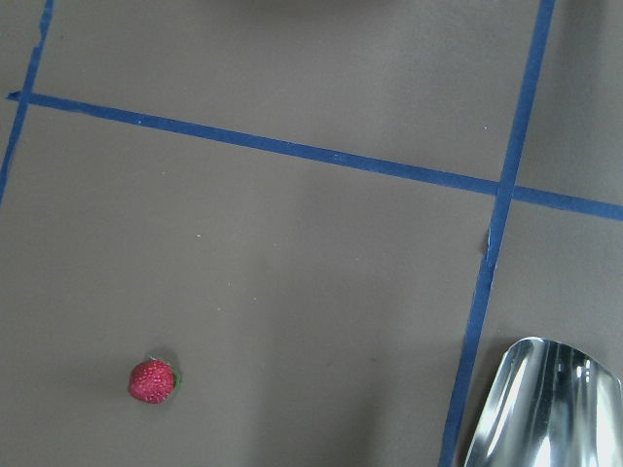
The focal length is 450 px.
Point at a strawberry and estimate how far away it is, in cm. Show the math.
Position in the image: (154, 379)
Edges: (136, 366), (167, 397)
Span in the image = sqrt((167 - 136)**2 + (397 - 366)**2) = 44 px
Physical span ~ 3.1 cm
Depth = focal length * physical span / span in the image = 450 * 3.1 / 44 = 31.7 cm
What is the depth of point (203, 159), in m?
0.356
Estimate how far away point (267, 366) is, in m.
0.334
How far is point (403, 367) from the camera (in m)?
0.318
